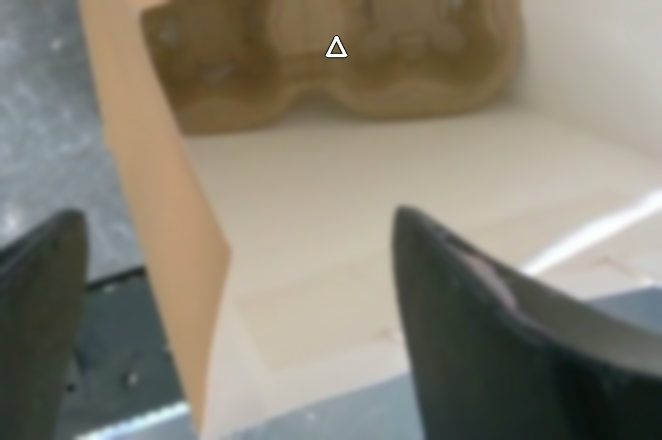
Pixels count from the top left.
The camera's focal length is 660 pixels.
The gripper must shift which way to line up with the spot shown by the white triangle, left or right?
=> right
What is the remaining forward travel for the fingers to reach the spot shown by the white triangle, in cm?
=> 18.1 centimetres
